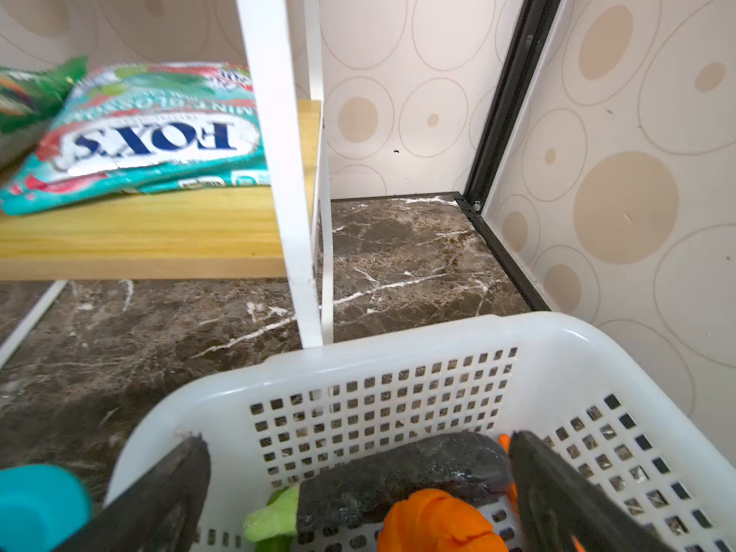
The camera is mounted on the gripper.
Input: Estimate how far from the lens the purple eggplant at pixel (400, 472) is. No need to be exact. Spell it out.
Output: Nineteen centimetres
Input: What's the distance to the shelf rack at pixel (133, 240) from the camera position? No need to be exact. Spell it out.
Output: Thirteen centimetres
Input: What depth would a depth sensor at the camera report for the white basket at pixel (395, 353)? No need to be exact. Spell it out.
Output: Seventeen centimetres
Input: Report the depth value at pixel (250, 451). No need to be exact. Spell it out.
Output: Seventeen centimetres
Input: Does pixel (180, 72) fall at a range of less than 14 centimetres from the camera?
Output: No
Input: Range to pixel (126, 92)? No need to be exact. Spell it out.
Output: Seventeen centimetres
